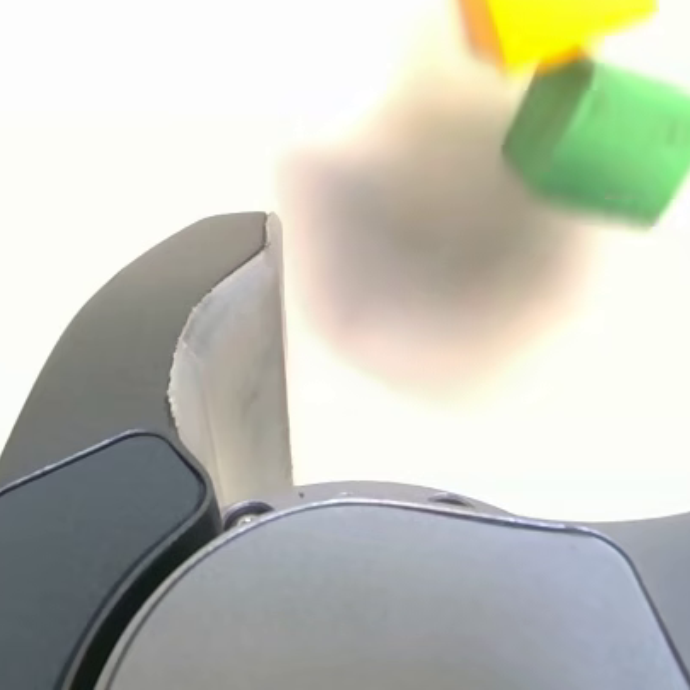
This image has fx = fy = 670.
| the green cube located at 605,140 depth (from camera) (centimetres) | 18.7 |
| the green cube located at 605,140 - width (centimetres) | 5.1 |
